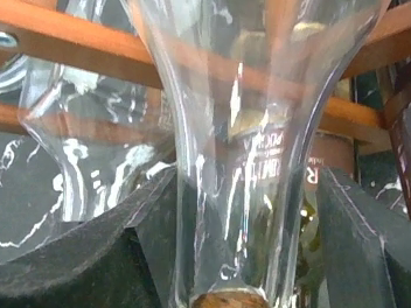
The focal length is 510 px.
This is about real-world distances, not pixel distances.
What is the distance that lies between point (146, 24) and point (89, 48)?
0.04 m

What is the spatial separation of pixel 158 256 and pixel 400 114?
0.413ft

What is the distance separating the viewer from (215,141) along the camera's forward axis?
0.12 metres

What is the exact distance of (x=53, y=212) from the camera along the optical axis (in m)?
0.38

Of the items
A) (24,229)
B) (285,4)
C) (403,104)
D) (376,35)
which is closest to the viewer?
(285,4)

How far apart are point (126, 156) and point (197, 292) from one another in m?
0.10

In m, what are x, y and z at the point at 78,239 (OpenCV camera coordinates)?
(-0.022, 0.015, 0.095)

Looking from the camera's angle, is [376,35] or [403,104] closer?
[376,35]

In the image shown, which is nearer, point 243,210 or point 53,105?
point 243,210

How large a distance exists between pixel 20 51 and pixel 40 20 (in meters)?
0.02

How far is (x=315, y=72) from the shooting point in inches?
4.78

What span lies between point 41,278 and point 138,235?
29 millimetres

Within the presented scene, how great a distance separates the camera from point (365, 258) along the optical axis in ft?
0.28

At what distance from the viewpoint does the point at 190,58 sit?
0.395 ft

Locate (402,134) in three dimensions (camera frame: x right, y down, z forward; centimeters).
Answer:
(8.0, -0.8, 19.8)

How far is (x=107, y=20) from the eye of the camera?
198 mm

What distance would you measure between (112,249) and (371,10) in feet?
0.28

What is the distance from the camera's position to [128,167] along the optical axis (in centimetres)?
21.2

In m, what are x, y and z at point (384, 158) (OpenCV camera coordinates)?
(0.124, 0.003, 0.340)

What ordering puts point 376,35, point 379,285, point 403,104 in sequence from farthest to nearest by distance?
point 403,104 > point 376,35 > point 379,285

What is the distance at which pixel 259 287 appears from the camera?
12.4cm

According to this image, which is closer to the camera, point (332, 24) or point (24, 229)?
point (332, 24)

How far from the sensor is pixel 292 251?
0.428 ft
